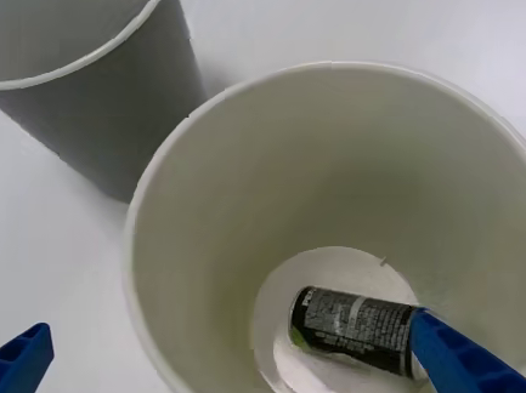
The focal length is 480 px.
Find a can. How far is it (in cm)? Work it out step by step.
Position in the image: (352, 330)
Edge pixels: (349, 357), (366, 297)
Size in pixels = √((366 - 349)² + (357 - 297)²) = 62 px
True size ≈ 4.6 cm
Distance from the camera = focal length · true size / size in pixels = 480 · 4.6 / 62 = 35.6 cm
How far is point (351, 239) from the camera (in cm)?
42.1
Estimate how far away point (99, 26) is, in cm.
47.4
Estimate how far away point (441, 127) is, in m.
0.275
